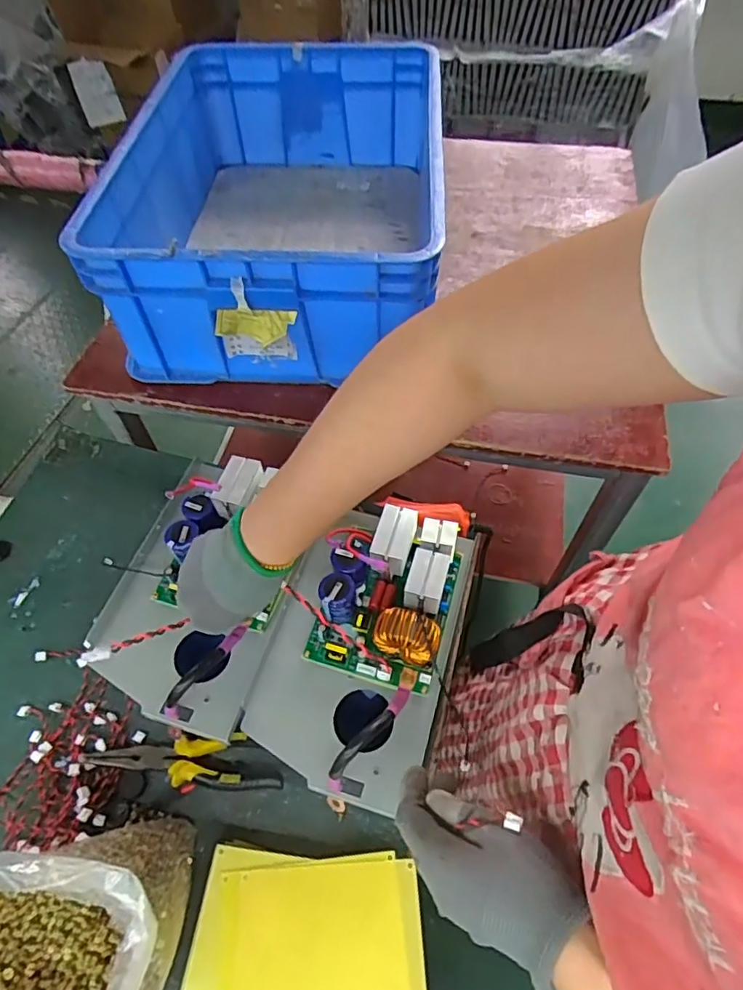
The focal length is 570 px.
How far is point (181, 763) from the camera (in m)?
0.555
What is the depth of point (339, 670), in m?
0.486
